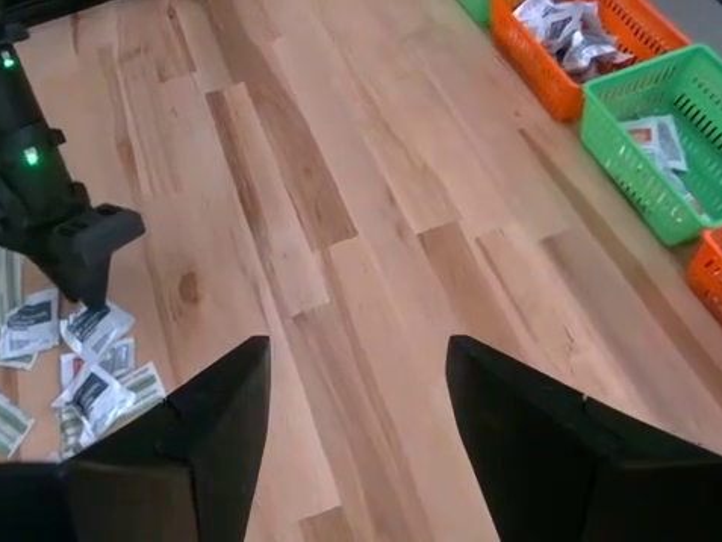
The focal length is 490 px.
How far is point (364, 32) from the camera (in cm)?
54.3
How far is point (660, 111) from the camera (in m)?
0.442
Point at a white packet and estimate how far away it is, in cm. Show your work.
Location: (93, 327)
Endpoints: (71, 348), (117, 306)
Size in pixels = √((117 − 71)² + (348 − 306)²) = 62 px
Actual size ≈ 4.9 cm
Depth = focal length × actual size / size in pixels = 490 × 4.9 / 62 = 38.7 cm
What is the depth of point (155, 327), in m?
0.406
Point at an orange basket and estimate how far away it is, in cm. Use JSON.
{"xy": [634, 21], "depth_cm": 44.7}
